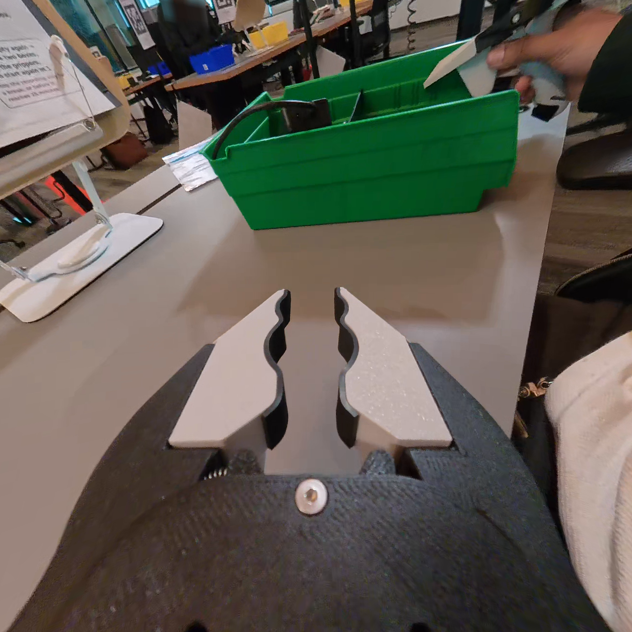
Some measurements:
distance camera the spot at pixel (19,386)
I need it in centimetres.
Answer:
26.4 cm
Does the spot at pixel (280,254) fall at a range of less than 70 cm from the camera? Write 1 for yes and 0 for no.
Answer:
1
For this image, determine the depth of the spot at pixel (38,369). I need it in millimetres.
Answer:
273 mm
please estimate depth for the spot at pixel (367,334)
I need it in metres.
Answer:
0.099 m
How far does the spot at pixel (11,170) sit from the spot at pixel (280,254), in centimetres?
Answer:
27.7 cm
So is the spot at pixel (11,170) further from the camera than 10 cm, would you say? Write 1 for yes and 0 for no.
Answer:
1
